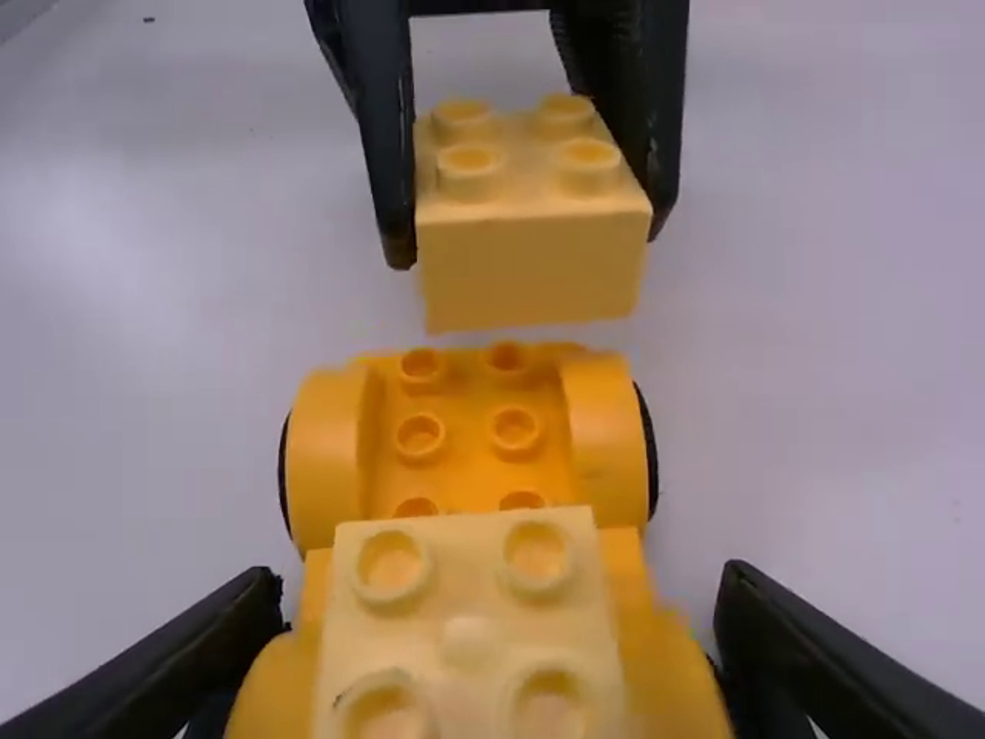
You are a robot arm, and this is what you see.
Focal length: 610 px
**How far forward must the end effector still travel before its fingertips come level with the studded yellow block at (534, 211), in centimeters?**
1.3 centimeters.

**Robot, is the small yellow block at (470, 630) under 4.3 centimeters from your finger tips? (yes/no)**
Yes.

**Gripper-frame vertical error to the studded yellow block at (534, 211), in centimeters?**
Up 5.7 centimeters.

